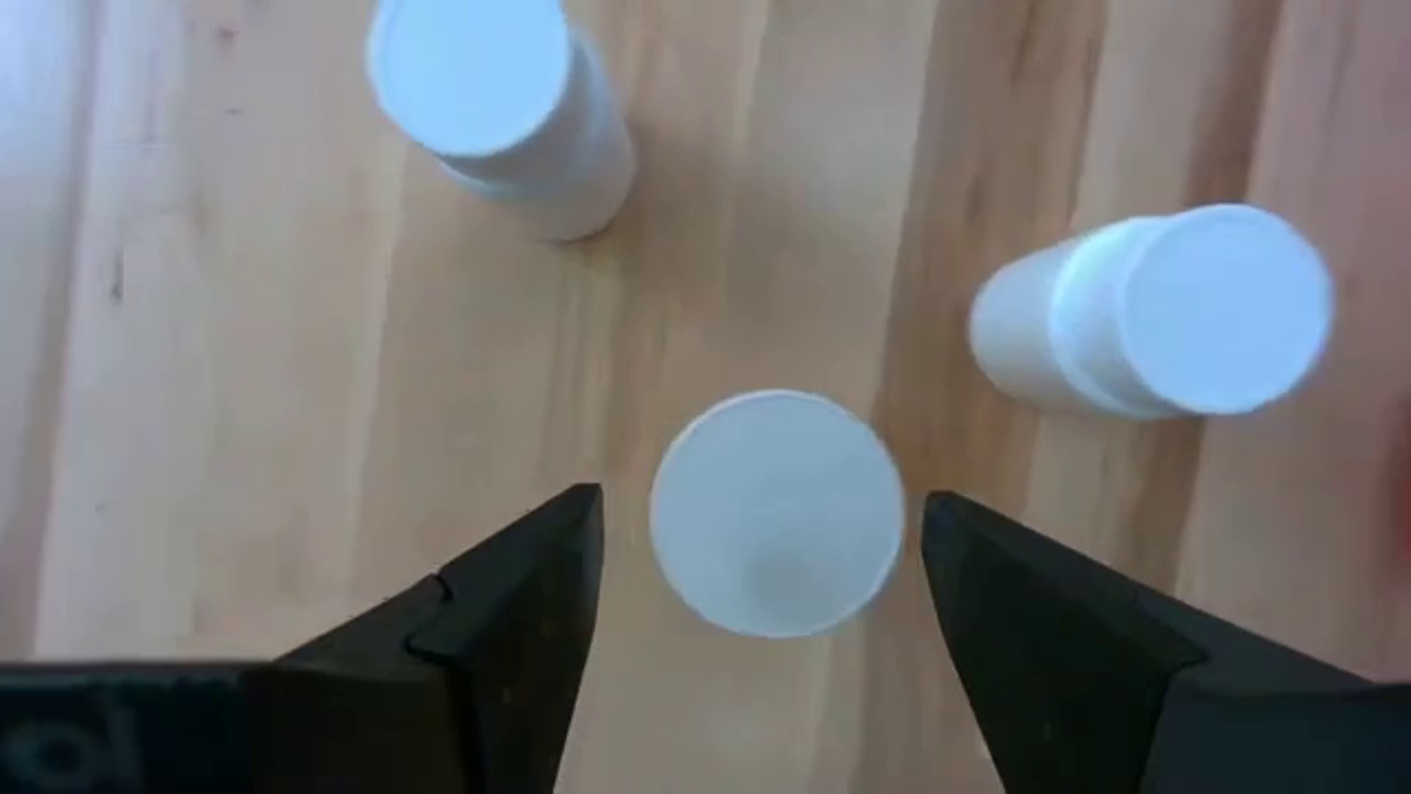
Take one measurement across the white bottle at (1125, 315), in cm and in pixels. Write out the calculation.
Real size ≈ 7.4 cm
Edge pixels: (972, 324), (1333, 303)
Size in the image = √((1333 − 972)² + (324 − 303)²) = 362 px
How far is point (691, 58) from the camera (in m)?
0.19
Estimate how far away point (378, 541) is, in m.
0.20
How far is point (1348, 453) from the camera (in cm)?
18.6
